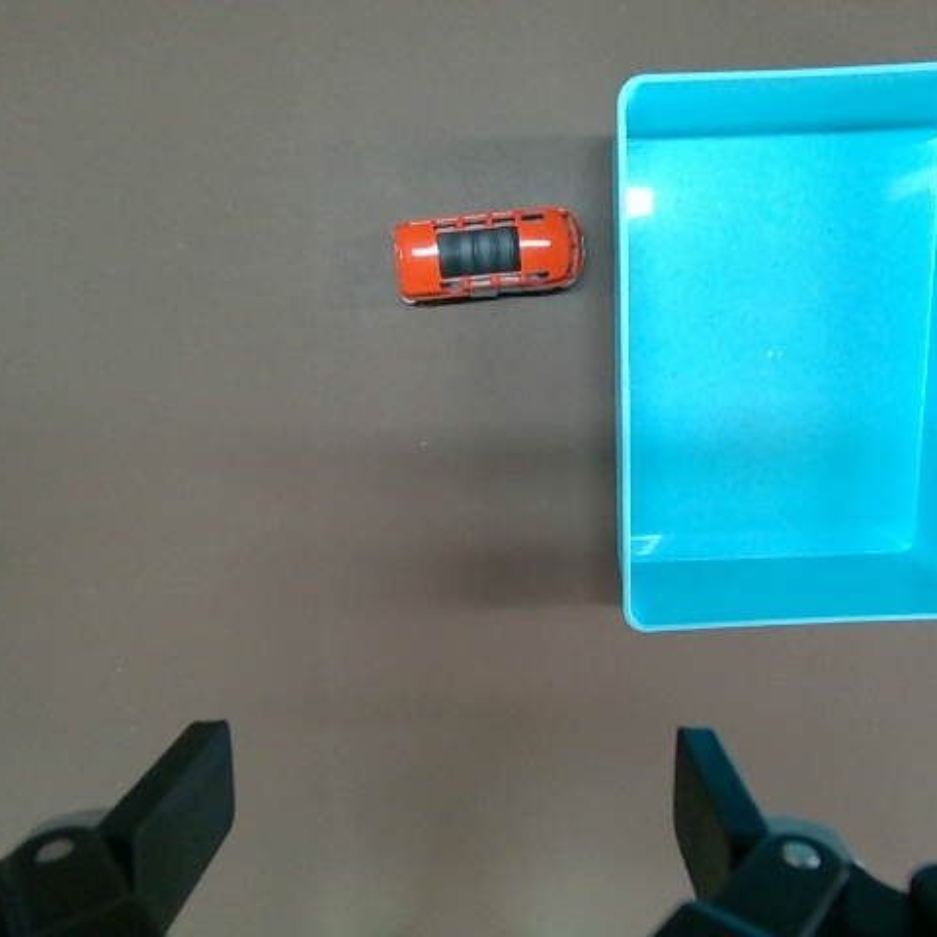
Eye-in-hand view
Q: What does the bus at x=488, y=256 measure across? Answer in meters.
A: Close to 0.049m.
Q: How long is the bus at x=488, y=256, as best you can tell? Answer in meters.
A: Maybe 0.120m.
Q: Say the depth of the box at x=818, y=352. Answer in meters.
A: The camera is 0.526m from the box at x=818, y=352.
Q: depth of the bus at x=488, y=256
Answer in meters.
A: About 0.467m.
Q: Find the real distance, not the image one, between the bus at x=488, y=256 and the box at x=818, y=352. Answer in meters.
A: It comes to 0.241m.
